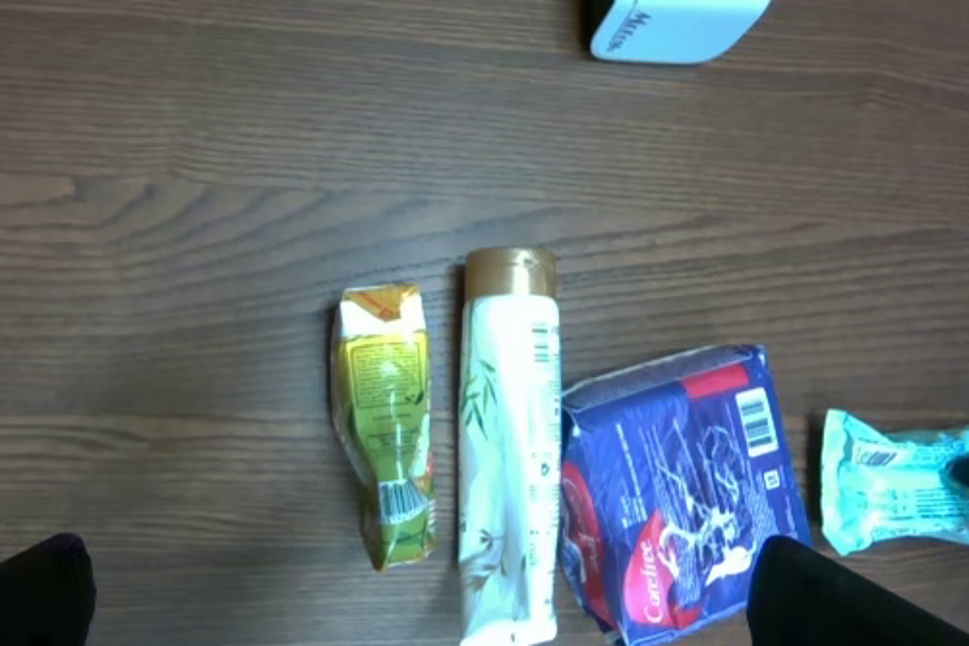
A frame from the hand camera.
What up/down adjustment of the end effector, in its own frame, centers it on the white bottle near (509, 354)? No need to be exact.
The TCP, moving up or down in the gripper's own frame to center on the white bottle near (509, 354), needs to go 6 centimetres down.

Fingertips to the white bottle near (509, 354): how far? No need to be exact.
The fingertips are 22 centimetres from the white bottle near (509, 354).

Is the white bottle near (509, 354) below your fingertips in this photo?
No.

